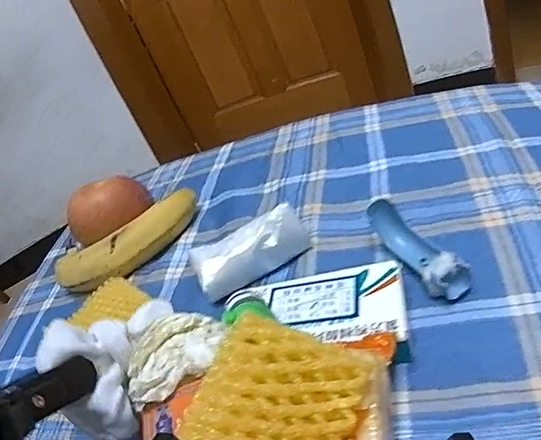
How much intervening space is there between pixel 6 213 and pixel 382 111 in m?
1.812

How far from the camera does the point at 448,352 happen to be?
0.597ft

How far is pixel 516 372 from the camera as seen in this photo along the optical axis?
160 mm

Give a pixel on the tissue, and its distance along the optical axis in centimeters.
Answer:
(105, 370), 19.6 centimeters

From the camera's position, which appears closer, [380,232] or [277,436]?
[277,436]

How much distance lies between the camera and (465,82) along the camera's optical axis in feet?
5.109

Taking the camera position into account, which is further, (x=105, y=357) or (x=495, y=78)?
(x=495, y=78)

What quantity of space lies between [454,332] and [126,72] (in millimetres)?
1535

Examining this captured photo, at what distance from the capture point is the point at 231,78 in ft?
5.758

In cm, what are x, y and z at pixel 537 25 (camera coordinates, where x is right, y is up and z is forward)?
(156.7, 132.0, 222.4)

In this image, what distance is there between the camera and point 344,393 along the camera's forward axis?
13.9cm

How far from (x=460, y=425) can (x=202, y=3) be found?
5.718ft

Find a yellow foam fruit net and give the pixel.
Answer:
(278, 438)

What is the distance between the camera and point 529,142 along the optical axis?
0.286 metres

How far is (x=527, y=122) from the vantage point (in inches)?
12.12

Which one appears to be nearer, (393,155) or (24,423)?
(24,423)

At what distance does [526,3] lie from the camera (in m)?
2.715

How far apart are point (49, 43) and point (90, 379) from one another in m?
1.548

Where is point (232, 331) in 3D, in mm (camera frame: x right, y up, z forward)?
(-13, -38, 149)
